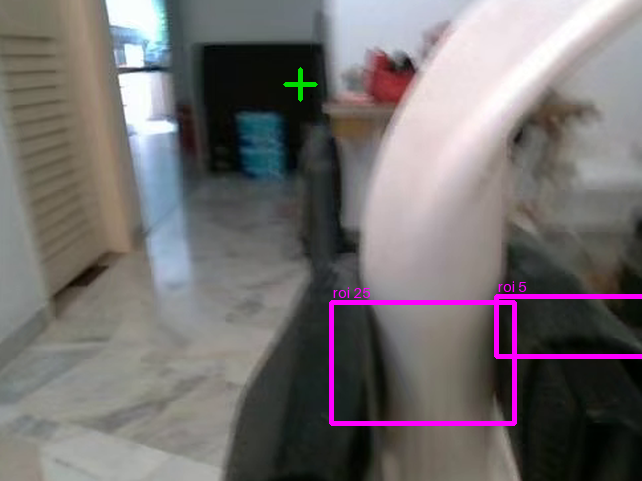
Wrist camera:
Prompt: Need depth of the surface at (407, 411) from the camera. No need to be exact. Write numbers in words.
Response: Three inches

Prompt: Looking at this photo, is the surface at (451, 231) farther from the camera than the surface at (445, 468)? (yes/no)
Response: No

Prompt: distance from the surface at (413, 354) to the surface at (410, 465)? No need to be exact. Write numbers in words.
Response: One inch

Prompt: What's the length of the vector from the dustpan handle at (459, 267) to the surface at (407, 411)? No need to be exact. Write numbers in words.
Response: One inch

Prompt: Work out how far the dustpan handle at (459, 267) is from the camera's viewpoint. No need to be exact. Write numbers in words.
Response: Three inches

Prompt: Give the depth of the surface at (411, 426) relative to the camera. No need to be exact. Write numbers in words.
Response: Three inches

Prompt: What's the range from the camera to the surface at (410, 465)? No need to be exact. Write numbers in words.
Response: Three inches

